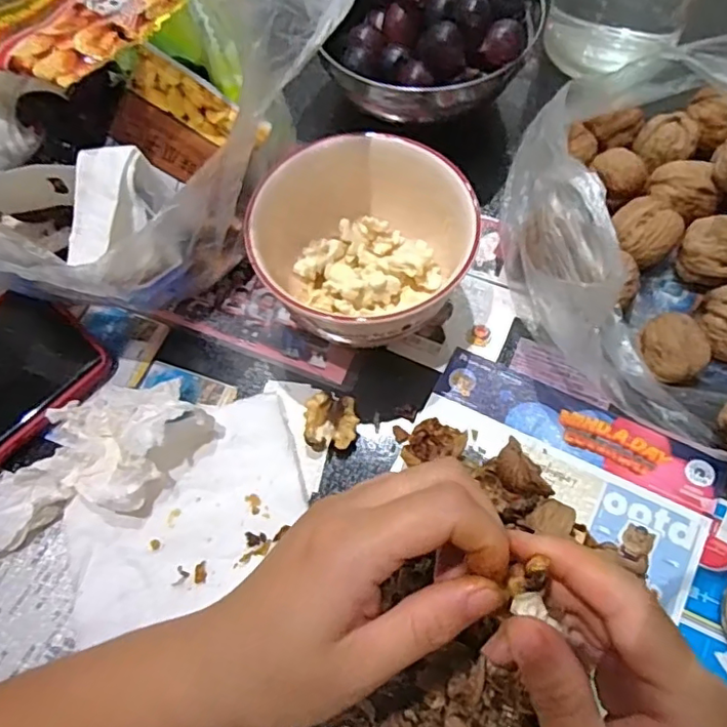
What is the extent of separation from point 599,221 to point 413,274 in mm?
111

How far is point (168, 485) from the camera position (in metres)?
0.305

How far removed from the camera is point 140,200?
29.4cm

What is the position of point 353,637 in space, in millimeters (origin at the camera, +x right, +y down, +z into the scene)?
(-3, 81, 170)

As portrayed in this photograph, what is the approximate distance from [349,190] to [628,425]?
0.661ft

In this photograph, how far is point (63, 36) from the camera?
0.295 meters

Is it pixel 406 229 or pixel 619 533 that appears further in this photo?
pixel 406 229

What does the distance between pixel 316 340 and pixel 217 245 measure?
3.02 inches

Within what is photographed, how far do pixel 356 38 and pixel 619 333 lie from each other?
233 millimetres

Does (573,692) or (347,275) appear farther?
(347,275)

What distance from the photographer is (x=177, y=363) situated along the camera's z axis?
13.71 inches

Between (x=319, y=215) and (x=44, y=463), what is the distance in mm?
200

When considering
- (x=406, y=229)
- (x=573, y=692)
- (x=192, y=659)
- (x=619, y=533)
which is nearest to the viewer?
(x=573, y=692)

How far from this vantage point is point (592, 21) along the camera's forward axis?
1.351 feet

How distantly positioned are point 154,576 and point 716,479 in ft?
0.947

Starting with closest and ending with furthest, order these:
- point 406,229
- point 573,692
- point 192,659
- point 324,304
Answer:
point 573,692
point 192,659
point 324,304
point 406,229

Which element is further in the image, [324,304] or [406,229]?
[406,229]

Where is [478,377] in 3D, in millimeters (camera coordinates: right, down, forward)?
(64, 9, 335)

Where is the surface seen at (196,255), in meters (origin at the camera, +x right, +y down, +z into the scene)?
(-0.084, -0.053, 0.308)

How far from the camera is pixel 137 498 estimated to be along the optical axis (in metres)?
0.291

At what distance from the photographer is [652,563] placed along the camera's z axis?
287 millimetres

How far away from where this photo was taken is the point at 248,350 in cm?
34.6

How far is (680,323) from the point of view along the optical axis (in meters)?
0.308
